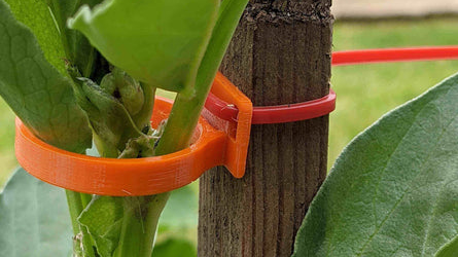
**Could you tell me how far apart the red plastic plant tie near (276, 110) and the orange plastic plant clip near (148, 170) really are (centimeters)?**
The distance is about 3.6 centimeters.

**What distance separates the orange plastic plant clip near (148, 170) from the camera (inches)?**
Its depth is about 7.9 inches.

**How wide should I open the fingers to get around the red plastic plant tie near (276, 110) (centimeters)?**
Somewhere near 0.3 centimeters.

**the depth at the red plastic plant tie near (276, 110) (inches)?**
Estimated at 8.8 inches.

